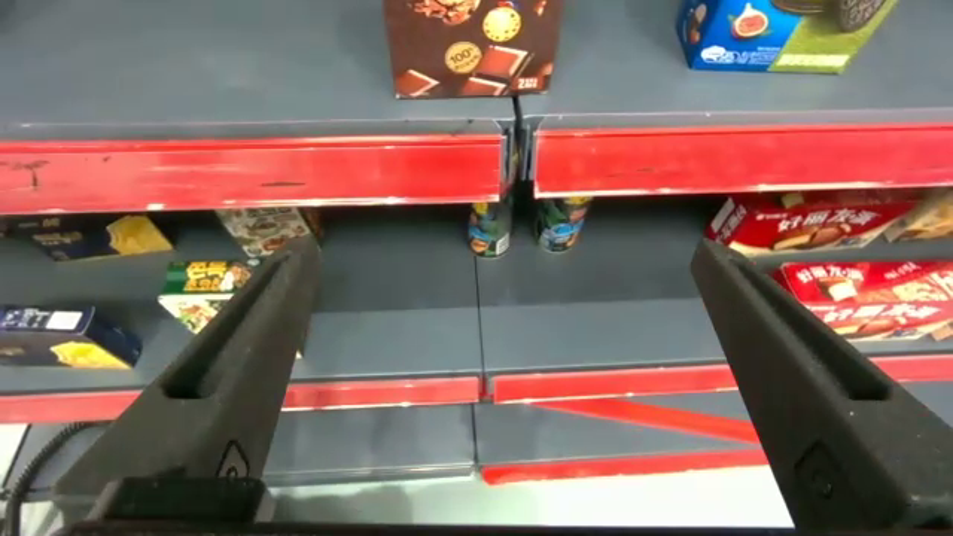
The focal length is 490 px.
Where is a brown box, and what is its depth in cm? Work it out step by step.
Location: (471, 45)
Edge pixels: (390, 49), (556, 49)
Span in the image = 556 - 390 = 166 px
Actual span ≈ 9.4 cm
Distance from the camera = focal length * actual span / span in the image = 490 * 9.4 / 166 = 27.7 cm
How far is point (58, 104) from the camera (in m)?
0.274
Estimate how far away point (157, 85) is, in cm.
28.3
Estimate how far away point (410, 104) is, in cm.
28.7
